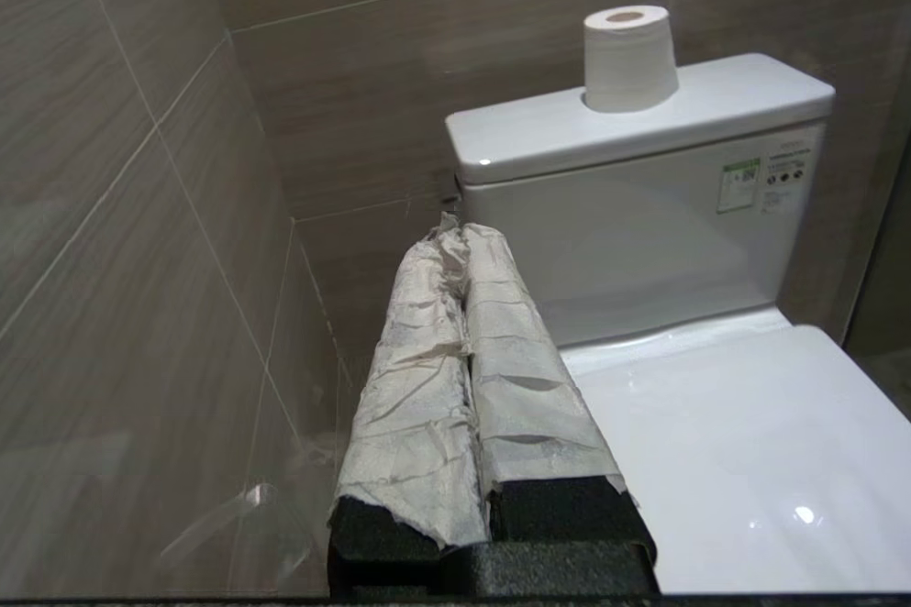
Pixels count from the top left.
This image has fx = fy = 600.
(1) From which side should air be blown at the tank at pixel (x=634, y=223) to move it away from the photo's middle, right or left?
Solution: left
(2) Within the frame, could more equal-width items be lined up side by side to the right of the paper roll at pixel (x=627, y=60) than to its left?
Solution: no
